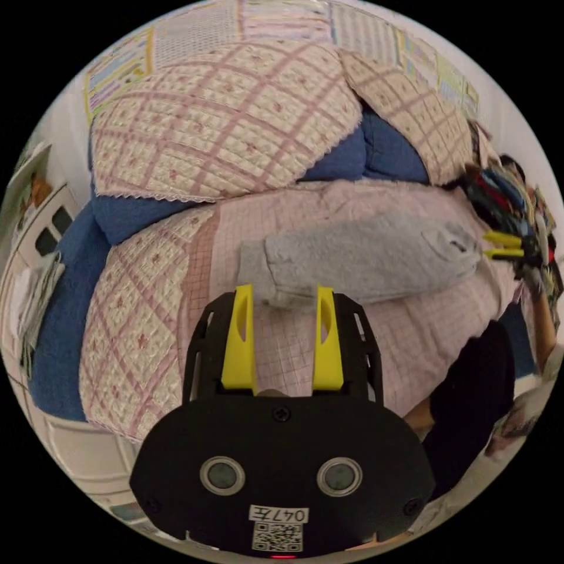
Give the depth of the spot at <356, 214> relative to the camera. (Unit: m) about 0.561 m
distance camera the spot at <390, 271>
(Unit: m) about 0.421 m
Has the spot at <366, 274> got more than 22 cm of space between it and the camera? yes
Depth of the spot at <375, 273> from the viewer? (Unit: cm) about 42.1 cm
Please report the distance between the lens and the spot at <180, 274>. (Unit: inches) about 19.2 in
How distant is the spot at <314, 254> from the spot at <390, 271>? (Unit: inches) about 9.0 in
